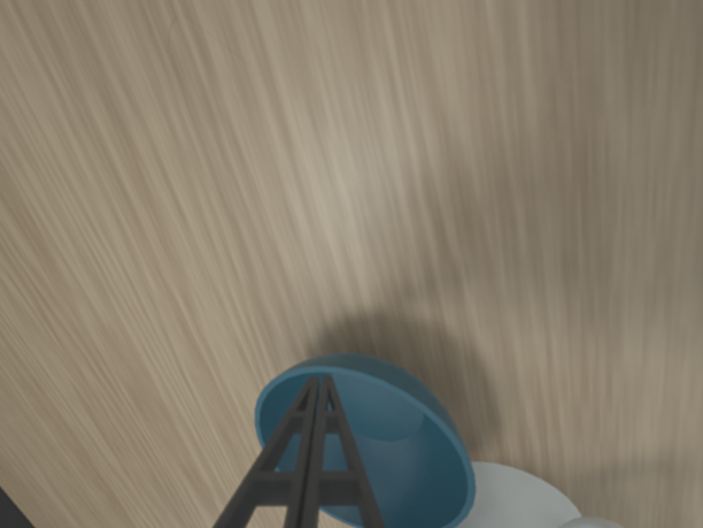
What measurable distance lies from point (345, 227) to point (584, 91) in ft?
0.314

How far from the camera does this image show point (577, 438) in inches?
5.86

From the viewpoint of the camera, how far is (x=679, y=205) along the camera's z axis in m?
0.105

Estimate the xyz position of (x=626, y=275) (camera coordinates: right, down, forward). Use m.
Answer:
(0.100, 0.004, 0.117)

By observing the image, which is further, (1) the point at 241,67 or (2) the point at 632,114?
(1) the point at 241,67

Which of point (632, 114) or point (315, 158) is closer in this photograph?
point (632, 114)

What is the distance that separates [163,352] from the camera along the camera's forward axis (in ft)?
0.760

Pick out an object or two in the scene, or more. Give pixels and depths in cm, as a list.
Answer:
- bowl [386, 442]: 18.5 cm

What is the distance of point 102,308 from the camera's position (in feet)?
0.774

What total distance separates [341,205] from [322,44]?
0.061 meters

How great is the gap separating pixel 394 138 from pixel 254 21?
7.2 cm

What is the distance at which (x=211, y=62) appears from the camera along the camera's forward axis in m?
0.137

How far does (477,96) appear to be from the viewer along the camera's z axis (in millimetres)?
111

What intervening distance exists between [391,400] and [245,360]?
0.318 feet

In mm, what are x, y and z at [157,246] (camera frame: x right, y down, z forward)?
(-117, -10, 191)

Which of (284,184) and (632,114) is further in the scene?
(284,184)

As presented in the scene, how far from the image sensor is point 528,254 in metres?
0.125

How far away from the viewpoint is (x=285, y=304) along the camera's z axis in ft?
0.577
